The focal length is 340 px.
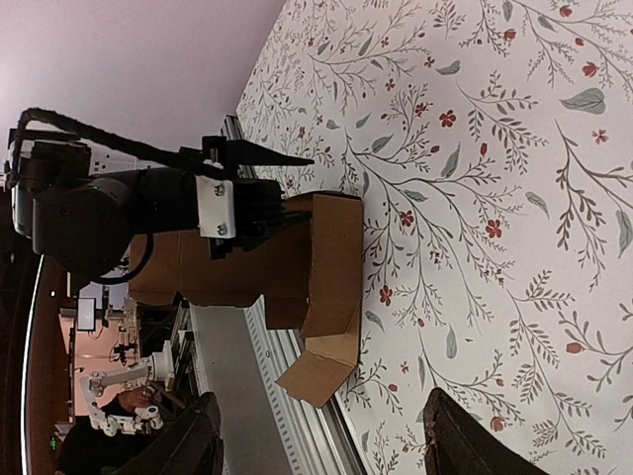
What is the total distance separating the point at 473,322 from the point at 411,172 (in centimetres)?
14.2

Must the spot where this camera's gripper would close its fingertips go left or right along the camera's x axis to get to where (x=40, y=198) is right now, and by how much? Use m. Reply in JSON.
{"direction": "left", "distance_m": 0.172}

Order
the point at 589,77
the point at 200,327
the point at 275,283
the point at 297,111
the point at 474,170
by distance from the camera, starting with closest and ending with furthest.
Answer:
the point at 589,77, the point at 474,170, the point at 275,283, the point at 297,111, the point at 200,327

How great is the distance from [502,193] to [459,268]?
2.62 inches

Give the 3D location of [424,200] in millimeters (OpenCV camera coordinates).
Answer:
(92, -30, 280)

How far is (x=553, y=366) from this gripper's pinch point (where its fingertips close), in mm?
172

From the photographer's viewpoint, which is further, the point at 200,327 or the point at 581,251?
the point at 200,327

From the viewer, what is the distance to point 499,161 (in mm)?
220

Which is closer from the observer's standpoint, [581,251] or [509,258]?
[581,251]

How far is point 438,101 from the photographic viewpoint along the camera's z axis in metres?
0.273

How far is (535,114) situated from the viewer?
195 mm

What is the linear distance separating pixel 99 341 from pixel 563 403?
411.7cm

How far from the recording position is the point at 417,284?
0.277 metres

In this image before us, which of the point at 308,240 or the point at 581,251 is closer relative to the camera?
the point at 581,251

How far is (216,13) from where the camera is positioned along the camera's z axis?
2.006ft

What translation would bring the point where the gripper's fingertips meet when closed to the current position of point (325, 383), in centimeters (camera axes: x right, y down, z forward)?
(0.7, 10.3, 24.0)

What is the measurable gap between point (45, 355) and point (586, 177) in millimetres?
4574

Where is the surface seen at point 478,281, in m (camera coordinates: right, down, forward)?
(0.118, 0.034, 0.229)

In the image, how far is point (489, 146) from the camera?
0.229 meters

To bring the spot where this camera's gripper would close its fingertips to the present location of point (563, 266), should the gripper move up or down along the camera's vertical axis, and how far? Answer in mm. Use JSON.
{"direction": "up", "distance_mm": 33}

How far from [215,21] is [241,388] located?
2.515 feet

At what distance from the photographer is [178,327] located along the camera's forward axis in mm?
998

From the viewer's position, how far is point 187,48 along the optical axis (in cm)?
65.2

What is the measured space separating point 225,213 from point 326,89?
0.989 ft

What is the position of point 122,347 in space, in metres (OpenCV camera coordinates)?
(-2.230, 1.279, 3.265)

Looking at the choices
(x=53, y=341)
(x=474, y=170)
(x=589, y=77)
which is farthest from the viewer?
(x=53, y=341)

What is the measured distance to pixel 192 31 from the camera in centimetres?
62.5
